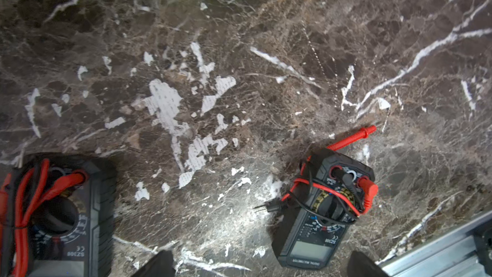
Measured from the fingertips, the dark multimeter at <322, 215> is 99 mm away.
The left-right offset of the red probe at <353, 137> with respect to the end effector is 104 mm to the right.
The forward distance from the fingertips along the approach axis to the red probe at <353, 137> is 129 mm.
